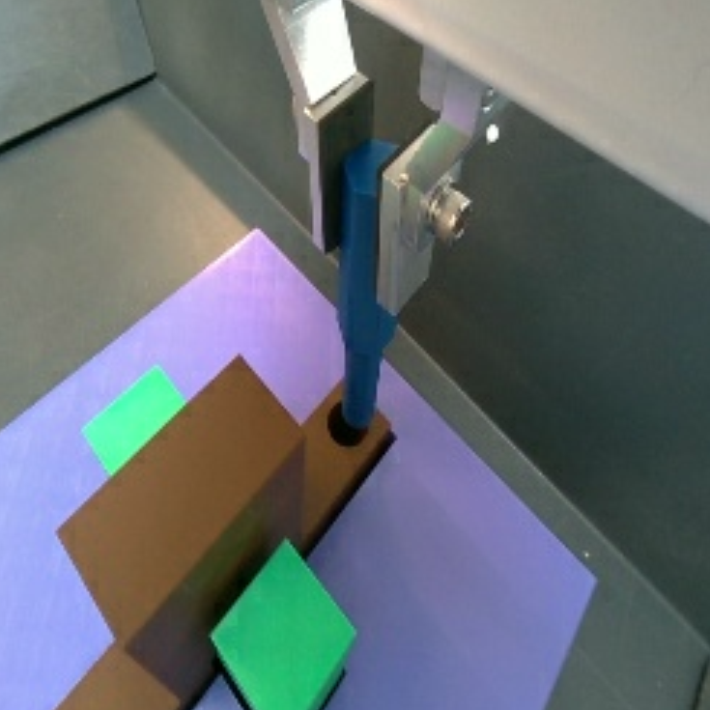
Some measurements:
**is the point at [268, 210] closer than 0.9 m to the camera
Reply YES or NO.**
YES

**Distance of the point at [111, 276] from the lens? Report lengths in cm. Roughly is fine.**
approx. 32 cm

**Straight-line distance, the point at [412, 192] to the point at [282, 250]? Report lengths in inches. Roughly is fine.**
approx. 10 in

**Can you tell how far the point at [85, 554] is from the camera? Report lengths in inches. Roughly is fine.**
approx. 4 in

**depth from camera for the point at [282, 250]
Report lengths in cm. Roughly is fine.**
approx. 35 cm

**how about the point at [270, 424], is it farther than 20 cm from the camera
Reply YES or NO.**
NO

